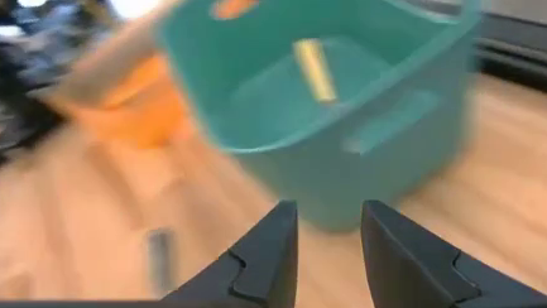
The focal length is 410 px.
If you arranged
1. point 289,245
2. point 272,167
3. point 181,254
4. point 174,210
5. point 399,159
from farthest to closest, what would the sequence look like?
point 174,210 → point 181,254 → point 399,159 → point 272,167 → point 289,245

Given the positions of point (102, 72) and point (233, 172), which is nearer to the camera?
point (233, 172)

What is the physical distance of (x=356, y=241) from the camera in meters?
0.290

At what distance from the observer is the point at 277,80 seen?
45.8 cm

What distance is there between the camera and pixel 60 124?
0.637 meters

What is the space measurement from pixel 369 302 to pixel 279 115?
216 millimetres

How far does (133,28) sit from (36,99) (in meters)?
0.174

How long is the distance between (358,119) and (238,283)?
0.162 m

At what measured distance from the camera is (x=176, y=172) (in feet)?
1.428

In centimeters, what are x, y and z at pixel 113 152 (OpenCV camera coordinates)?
(-19.7, -0.2, 51.7)

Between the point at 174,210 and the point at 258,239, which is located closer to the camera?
the point at 258,239

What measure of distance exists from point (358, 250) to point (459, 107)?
0.388 feet

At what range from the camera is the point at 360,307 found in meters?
0.259

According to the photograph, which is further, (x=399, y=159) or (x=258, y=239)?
(x=399, y=159)

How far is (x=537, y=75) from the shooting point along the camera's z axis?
29.8 centimetres

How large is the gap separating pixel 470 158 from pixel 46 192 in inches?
19.09

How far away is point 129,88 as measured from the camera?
1.989 ft

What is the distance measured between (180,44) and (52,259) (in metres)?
0.252

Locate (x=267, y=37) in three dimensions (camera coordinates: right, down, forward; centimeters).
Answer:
(-0.6, -13.0, 45.4)

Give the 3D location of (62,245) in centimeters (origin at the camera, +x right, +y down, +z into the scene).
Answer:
(-21.7, 9.5, 43.4)

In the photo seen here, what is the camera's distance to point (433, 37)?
0.297 meters

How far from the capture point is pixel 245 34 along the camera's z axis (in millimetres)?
443

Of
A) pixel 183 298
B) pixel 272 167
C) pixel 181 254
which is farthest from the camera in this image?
pixel 181 254
